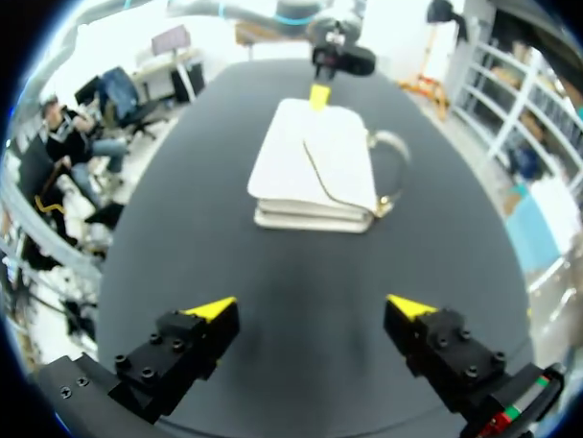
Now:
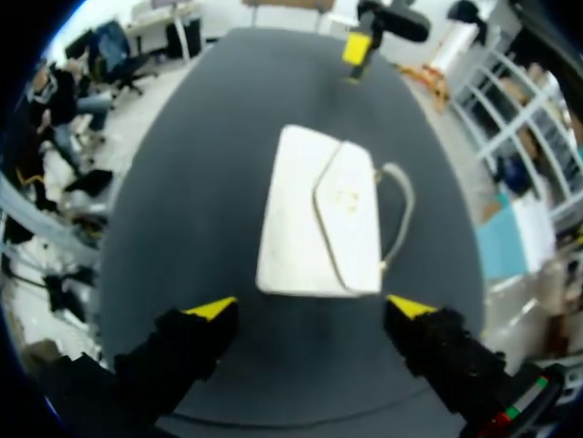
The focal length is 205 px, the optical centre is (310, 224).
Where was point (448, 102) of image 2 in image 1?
[449, 108]
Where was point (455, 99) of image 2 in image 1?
[456, 103]
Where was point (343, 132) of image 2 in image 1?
hidden
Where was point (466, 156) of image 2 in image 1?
[479, 157]
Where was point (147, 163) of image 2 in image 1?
[155, 173]
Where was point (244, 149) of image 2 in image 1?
[242, 151]
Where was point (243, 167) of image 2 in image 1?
[240, 165]
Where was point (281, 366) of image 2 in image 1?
[279, 362]
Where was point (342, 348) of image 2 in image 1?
[357, 338]
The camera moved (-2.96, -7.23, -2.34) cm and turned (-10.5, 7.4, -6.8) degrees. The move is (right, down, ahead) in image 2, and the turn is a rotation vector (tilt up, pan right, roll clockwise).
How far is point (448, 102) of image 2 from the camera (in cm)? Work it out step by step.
Match in image 1: (449, 108)
Lens distortion: too large to triangulate
Depth by eye ≈ 241.7 cm
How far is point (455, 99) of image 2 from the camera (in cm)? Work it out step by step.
Match in image 1: (456, 103)
Lens distortion: too large to triangulate
Depth by eye ≈ 232.6 cm
